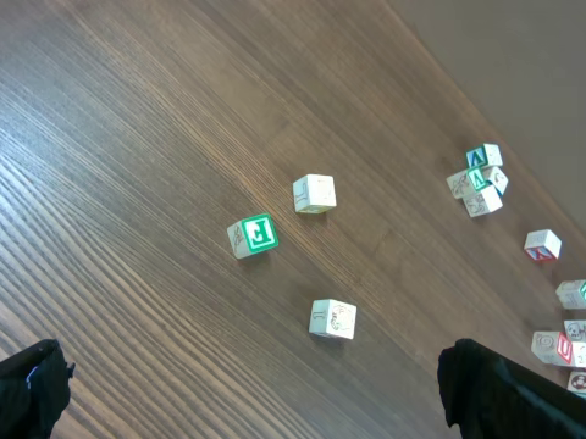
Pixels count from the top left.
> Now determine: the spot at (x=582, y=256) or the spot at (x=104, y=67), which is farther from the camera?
spot at (x=582, y=256)
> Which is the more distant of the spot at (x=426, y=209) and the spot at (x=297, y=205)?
spot at (x=426, y=209)
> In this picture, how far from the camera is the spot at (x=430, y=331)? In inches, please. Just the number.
17.6
